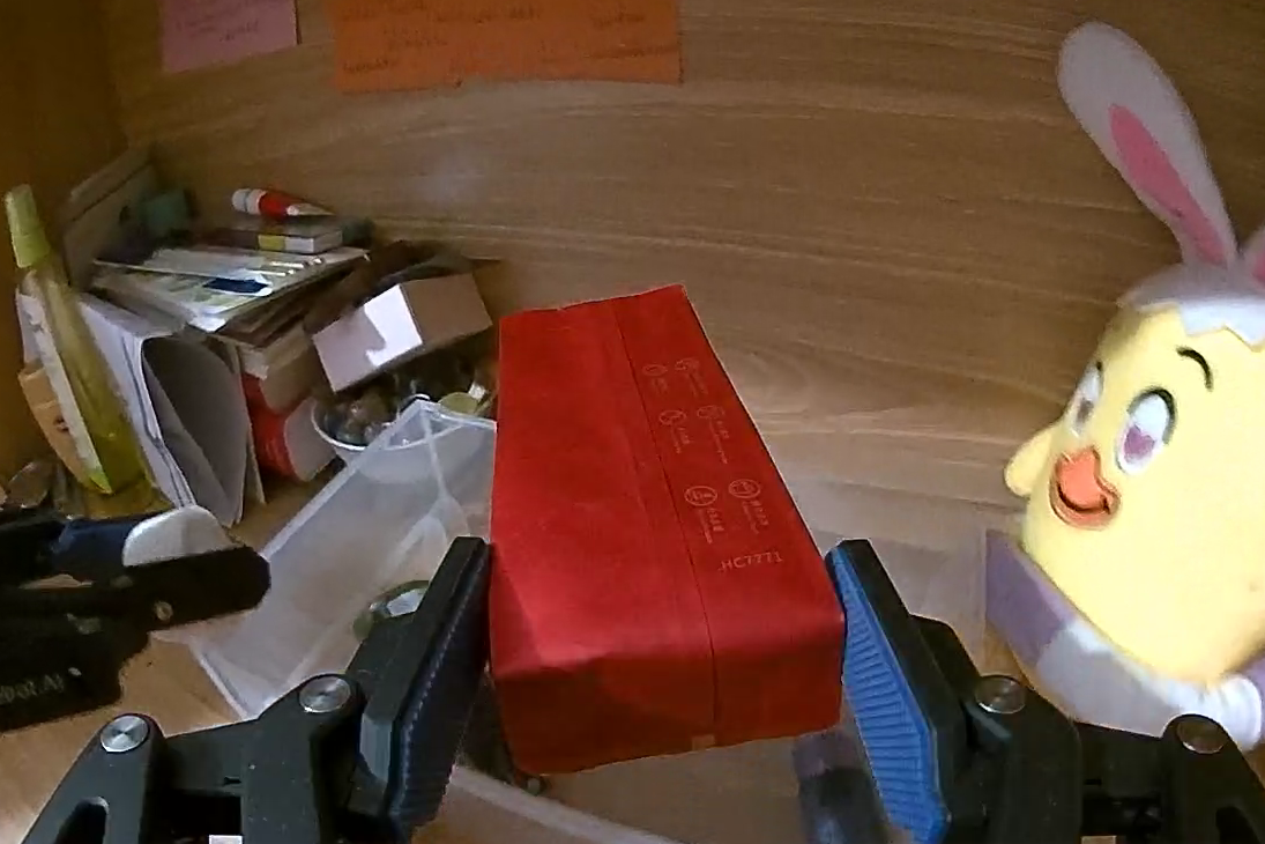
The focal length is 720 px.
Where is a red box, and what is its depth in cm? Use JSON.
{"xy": [666, 612], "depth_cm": 10.2}
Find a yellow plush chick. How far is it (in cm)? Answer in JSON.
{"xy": [1191, 487], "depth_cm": 17.7}
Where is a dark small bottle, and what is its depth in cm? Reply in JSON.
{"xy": [845, 826], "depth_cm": 19.4}
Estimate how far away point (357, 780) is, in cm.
6.3
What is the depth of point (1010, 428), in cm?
33.4
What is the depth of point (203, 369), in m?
0.327
